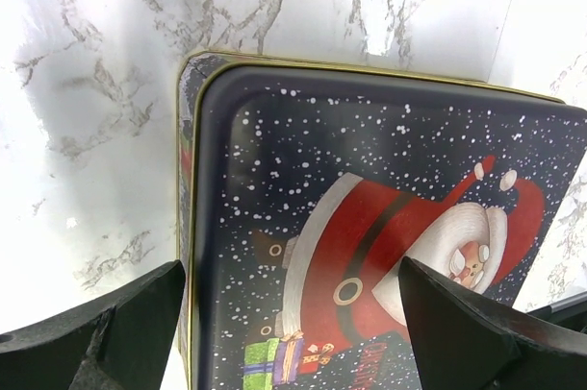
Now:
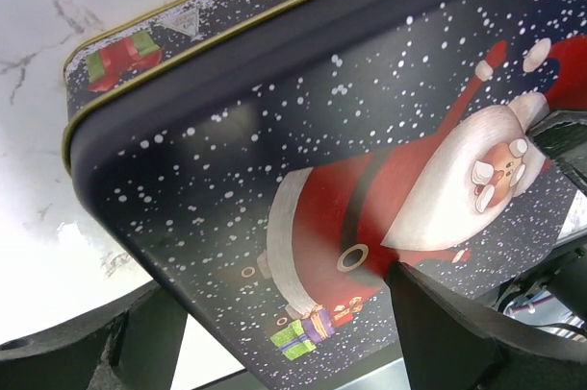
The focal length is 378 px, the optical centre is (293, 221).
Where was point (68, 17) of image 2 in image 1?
[73, 28]
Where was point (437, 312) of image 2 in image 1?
on the gripper
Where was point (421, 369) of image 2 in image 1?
on the gripper
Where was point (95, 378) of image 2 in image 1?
on the gripper
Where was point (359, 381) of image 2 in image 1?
out of view
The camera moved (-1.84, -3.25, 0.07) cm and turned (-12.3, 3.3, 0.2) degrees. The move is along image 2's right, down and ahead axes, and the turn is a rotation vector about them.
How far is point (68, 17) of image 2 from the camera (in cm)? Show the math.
Same point in image 1: (73, 28)
Lens distortion: small
Corrected for the turn = (73, 28) rotated by (12.3, -3.3, -0.2) degrees = (4, -99)
Parallax in y = -99 - 17 = -116 px
Pixels from centre = -99 - 221 = -320 px
Depth = (focal length × move down - pixels from centre × move ahead) / parallax = (378 × (-3.25) - (-320) × 0.07) / (-116) = (-1228.5 - (-22.4)) / (-116) = -1206.1 / (-116) = 10.4 cm
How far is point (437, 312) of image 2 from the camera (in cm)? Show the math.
Same point in image 1: it moves with the camera, so can't triangulate
Estimated depth ≈ 9.7 cm
